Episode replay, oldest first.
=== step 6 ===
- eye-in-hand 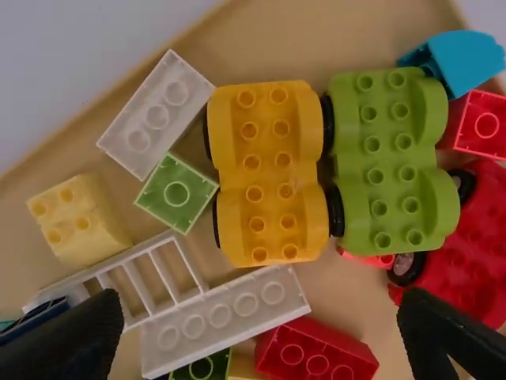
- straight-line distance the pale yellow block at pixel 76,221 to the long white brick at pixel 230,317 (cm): 9.9
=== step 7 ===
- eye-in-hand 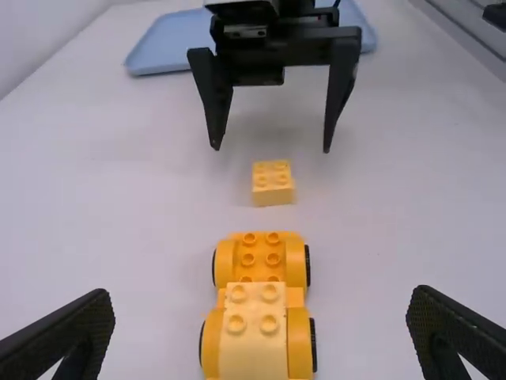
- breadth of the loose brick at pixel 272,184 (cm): 3.4
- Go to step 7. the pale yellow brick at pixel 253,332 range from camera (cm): 14.9
